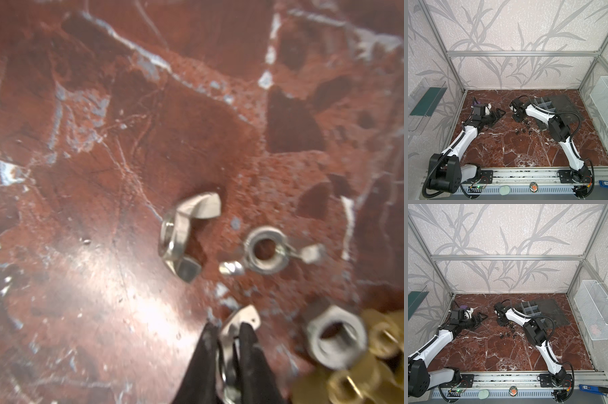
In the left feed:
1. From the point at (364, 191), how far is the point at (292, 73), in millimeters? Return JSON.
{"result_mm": 57}
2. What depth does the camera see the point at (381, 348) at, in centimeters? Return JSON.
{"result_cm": 9.1}
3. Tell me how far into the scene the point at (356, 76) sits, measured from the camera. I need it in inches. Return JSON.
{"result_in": 3.5}
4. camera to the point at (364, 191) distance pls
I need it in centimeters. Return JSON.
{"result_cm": 9.4}
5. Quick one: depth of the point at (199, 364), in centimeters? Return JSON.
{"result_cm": 7.1}
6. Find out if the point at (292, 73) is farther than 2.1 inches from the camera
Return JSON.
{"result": true}
